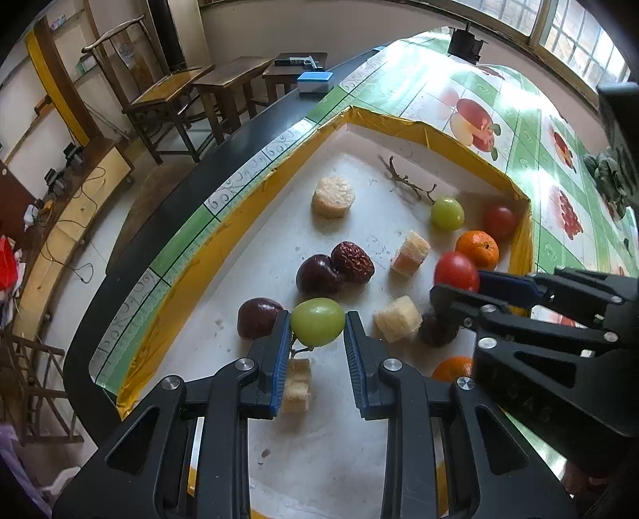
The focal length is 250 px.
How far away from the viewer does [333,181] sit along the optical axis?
6.82 inches

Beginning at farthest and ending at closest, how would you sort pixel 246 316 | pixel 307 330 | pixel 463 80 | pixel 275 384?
1. pixel 463 80
2. pixel 246 316
3. pixel 307 330
4. pixel 275 384

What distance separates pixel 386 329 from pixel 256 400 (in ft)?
0.292

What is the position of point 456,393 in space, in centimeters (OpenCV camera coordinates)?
(4.5, 4.3, 6.1)

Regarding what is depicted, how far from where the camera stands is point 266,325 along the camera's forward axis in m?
0.129

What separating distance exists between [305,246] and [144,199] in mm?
632

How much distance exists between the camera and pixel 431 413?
0.211 feet

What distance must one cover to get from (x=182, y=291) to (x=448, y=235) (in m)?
0.192

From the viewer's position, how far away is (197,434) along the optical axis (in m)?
0.099

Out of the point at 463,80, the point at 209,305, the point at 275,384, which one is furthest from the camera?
the point at 463,80

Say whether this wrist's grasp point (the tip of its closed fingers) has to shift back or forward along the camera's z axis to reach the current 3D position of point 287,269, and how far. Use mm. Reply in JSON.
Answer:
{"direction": "forward", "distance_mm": 33}

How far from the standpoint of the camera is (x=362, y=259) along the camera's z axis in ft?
0.491

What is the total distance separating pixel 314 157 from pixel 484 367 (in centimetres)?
18.1

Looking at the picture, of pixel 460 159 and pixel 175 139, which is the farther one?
pixel 175 139

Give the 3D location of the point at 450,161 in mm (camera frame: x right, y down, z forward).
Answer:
(115, -85, 176)

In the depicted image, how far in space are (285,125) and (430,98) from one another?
0.173m

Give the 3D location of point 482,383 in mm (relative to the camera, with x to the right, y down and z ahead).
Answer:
(57, 43, 63)

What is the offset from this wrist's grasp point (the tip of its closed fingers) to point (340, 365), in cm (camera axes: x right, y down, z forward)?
(1.5, 3.0, 1.2)

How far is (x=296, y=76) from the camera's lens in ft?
2.704

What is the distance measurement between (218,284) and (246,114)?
1570mm

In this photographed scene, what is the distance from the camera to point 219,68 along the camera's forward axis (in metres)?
0.919

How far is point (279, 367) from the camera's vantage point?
0.080 metres

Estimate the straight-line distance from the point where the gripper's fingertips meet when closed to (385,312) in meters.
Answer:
0.040

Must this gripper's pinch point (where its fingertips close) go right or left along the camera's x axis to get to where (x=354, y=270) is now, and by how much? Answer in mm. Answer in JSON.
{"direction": "right", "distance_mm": 23}

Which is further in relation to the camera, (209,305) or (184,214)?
(184,214)

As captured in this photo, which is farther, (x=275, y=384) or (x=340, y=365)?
(x=340, y=365)

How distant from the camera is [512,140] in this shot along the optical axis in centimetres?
22.3
